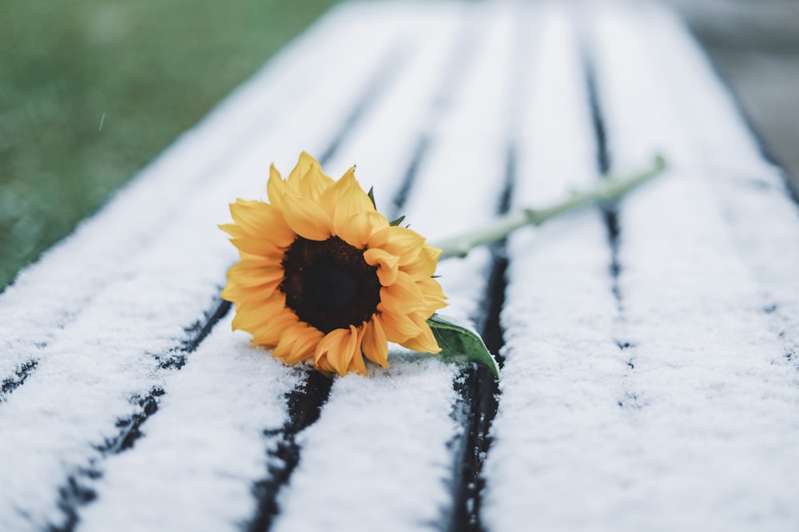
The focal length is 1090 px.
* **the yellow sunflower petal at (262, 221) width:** 19 mm.
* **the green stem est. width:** 9 mm.
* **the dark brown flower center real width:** 57 mm.
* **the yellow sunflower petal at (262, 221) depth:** 587 mm.
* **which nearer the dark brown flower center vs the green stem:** The dark brown flower center.
